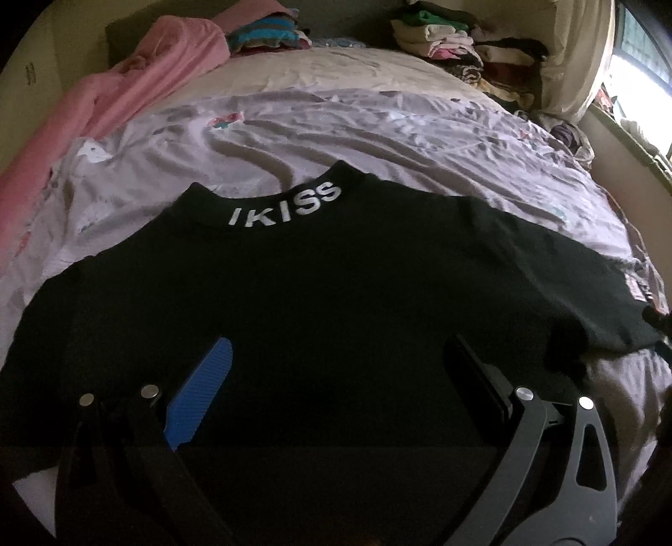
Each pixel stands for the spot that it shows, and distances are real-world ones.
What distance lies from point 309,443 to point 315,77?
2.475ft

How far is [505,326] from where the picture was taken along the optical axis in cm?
14.2

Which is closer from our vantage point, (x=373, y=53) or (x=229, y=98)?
(x=229, y=98)

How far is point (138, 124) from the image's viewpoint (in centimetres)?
34.4

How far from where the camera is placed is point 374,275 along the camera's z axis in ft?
0.530

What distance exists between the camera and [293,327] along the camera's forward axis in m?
0.139

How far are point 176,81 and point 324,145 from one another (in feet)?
2.583

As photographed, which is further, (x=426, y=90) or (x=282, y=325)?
(x=426, y=90)

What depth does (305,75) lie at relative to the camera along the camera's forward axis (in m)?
0.576

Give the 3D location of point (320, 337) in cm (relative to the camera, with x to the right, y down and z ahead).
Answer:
(-0.8, 3.8, 13.7)

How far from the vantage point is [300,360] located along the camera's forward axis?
0.129 meters

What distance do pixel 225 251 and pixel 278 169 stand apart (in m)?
0.109

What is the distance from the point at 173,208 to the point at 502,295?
0.260m

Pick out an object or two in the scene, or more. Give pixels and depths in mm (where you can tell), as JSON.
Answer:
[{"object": "black sweater", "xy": [318, 294], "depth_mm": 152}, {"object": "wrinkled pale lilac printed sheet", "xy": [377, 139], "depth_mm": 290}, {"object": "bunched pink quilt", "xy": [127, 88]}]

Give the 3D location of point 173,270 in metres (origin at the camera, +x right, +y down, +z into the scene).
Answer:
(-0.111, 0.002, 0.152)

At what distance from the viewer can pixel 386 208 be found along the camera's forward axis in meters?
0.196

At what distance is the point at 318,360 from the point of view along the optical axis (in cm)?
13.0

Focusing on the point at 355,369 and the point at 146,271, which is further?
the point at 146,271
